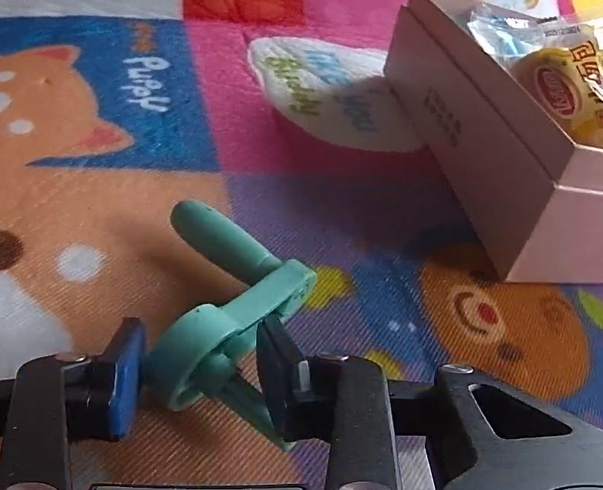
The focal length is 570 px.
Q1. how much farther is the colourful play mat at pixel (45, 150) compared to the pink box at pixel (567, 157)
(in mm)
A1. 31 millimetres

Q2. how much farther is the surface at (555, 4) compared to the surface at (234, 423)
(in mm)
A2. 364 millimetres

Q3. how much farther is the surface at (599, 295) compared to the surface at (242, 361)
(in mm)
A3. 90 millimetres

Q4. how much farther is the surface at (221, 15) compared to the surface at (207, 286)
(in mm)
A4. 201 millimetres

Q5. Judging from the image, how far is the colourful play mat at pixel (45, 150) from the pink box at pixel (567, 157)? (in mm)
A5. 216 millimetres

Q6. How far would I have to move to get from the surface at (207, 286) to the surface at (7, 298) in a straight line? (in mm)
A6. 68 millimetres

